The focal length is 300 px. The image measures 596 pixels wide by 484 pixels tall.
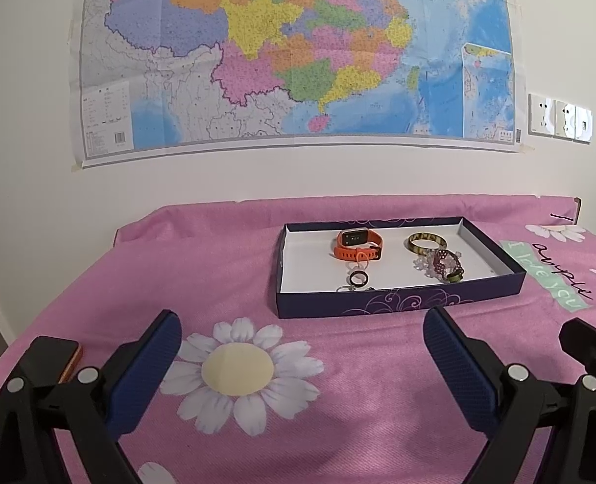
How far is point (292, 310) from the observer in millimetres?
300

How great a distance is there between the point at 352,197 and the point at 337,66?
23.4cm

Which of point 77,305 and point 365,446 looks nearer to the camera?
point 365,446

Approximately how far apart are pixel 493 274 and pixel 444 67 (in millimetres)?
372

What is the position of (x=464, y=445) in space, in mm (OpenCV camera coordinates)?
(114, 144, 151)

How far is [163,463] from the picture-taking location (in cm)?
14.9

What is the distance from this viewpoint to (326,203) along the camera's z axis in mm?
526

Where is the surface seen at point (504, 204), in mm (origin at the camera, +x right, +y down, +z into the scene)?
(427, -71, 515)

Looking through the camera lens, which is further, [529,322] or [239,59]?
[239,59]

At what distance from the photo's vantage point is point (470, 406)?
6.8 centimetres

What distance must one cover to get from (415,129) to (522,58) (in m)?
0.319

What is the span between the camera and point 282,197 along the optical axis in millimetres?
542

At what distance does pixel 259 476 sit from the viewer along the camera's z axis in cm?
14.9

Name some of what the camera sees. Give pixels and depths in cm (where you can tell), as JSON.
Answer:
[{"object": "dark blue shallow box", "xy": [397, 304], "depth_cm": 29.6}, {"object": "purple beaded bracelet", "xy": [444, 262]}, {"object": "small black ring", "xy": [357, 278]}, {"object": "gold-green bangle", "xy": [426, 243]}, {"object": "orange watch", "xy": [357, 244]}, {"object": "large map", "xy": [295, 31], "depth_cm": 41.8}]

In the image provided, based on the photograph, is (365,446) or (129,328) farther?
(129,328)

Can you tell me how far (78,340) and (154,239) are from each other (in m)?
0.293

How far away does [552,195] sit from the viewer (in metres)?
0.521

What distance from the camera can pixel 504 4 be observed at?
35.7cm
